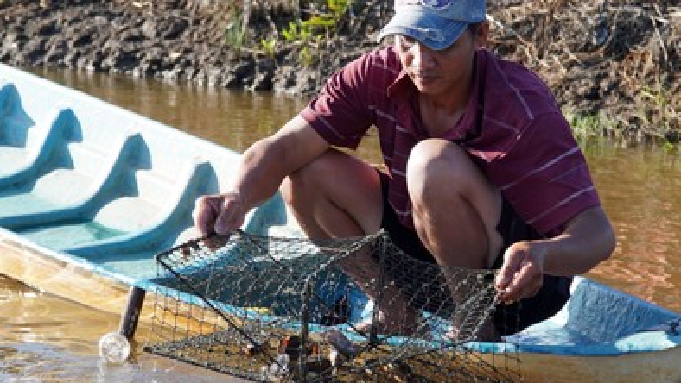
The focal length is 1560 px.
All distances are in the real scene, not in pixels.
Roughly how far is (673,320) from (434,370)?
0.70m

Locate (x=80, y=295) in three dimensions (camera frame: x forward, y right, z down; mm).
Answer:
(5335, -890, 358)

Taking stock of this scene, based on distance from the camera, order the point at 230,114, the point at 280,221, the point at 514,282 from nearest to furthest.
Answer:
the point at 514,282, the point at 280,221, the point at 230,114

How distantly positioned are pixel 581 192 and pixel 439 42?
0.56 m

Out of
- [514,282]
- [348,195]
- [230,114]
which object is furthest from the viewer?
[230,114]

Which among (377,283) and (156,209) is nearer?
(377,283)

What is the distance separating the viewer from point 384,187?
4.73m

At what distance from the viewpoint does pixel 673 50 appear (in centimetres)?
967

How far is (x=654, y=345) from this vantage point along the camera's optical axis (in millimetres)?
4242

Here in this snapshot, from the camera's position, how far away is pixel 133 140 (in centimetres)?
619

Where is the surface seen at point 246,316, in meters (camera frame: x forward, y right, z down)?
(4.45, -0.27, 0.36)

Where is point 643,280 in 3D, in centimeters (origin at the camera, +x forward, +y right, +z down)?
(625, 121, 35)

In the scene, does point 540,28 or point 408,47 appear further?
point 540,28

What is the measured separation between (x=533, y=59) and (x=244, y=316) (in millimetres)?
5836

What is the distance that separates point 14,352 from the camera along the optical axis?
5.02m

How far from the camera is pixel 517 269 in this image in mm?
3891

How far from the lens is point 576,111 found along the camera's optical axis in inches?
376

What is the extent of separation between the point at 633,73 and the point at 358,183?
5374mm

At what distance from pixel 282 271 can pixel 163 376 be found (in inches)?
20.6

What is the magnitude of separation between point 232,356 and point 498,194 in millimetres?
953

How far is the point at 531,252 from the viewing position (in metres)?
3.90

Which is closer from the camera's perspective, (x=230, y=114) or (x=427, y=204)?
(x=427, y=204)

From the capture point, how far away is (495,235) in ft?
14.3
